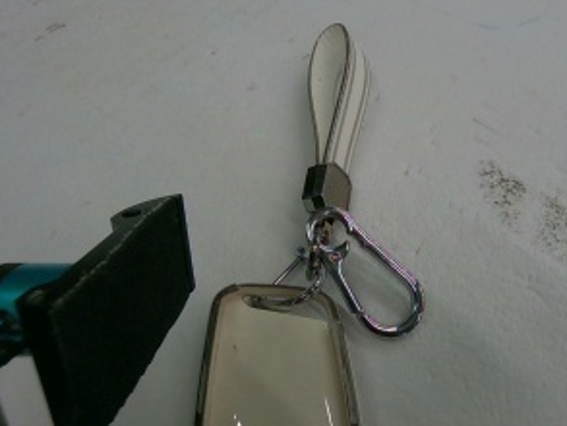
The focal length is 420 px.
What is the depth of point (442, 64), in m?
0.201
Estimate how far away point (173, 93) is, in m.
0.182
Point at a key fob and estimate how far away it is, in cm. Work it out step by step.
Position in the image: (277, 378)
Edge pixels: (204, 355), (347, 355)
Size in pixels = 347 - 204 = 143 px
Actual size ≈ 3.8 cm
Depth = focal length * actual size / size in pixels = 420 * 3.8 / 143 = 11.2 cm
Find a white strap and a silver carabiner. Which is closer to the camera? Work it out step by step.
White strap: at (339, 72), depth ≈ 16.9 cm
Silver carabiner: at (331, 252), depth ≈ 12.8 cm
Depths: 12.8 < 16.9
Closer: silver carabiner
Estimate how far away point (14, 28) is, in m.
0.205
